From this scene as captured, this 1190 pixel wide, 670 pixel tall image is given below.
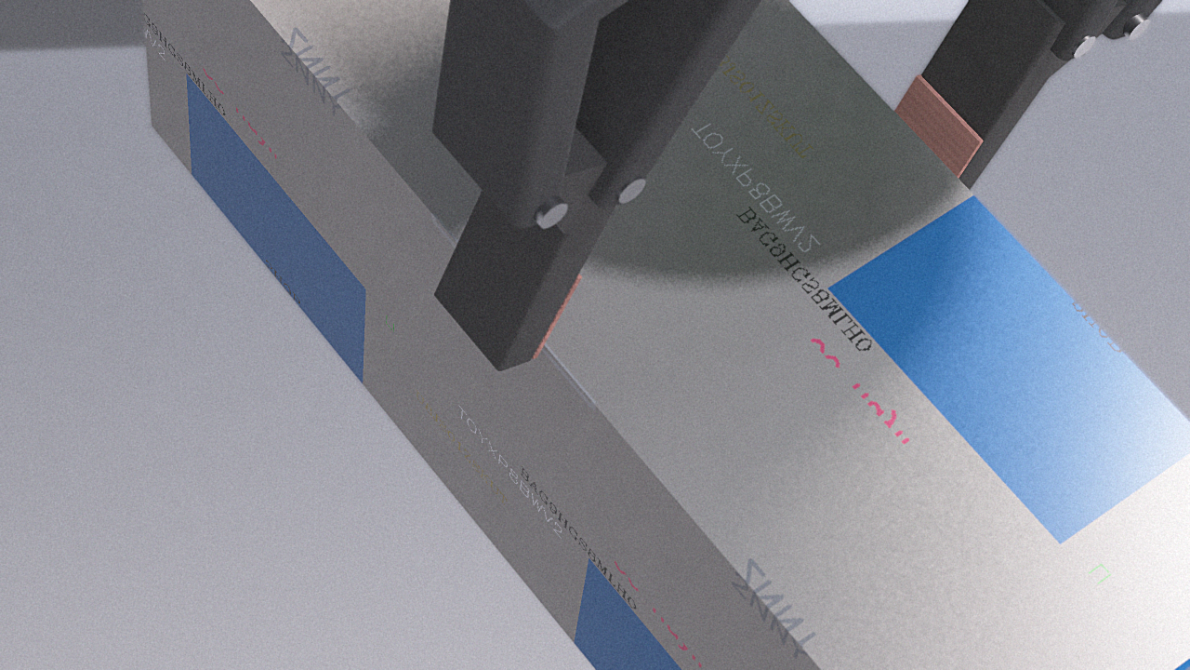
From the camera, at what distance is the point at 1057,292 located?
0.456 meters

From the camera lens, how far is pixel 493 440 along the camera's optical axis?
483 mm

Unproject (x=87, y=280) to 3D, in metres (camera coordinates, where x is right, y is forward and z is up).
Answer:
(-0.345, 2.092, 0.037)

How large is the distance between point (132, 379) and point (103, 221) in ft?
2.373

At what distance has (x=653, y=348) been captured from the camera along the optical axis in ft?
1.462

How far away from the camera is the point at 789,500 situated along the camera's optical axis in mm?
435

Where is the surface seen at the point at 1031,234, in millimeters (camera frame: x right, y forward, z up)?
(317, 2237, 73)

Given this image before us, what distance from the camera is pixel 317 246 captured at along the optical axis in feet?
1.655

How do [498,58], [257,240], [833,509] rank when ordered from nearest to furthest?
[498,58]
[833,509]
[257,240]

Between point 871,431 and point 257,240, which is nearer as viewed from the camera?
point 871,431

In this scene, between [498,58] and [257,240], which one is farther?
[257,240]

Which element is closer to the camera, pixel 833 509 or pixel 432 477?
pixel 833 509

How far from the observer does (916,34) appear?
4.379 metres

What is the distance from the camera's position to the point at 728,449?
438 millimetres

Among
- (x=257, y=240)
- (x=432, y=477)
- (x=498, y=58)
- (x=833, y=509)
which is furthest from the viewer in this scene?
(x=432, y=477)

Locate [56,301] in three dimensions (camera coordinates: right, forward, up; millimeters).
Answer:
(-350, 1998, 21)

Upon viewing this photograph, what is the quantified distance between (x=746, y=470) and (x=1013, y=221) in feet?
6.253

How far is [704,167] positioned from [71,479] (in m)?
1.019

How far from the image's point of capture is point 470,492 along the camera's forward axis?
1.655 ft

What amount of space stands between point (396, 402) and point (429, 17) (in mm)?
72

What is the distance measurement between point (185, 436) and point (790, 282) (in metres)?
1.114

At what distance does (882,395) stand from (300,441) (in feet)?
3.596

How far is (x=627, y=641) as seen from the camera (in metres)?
0.479
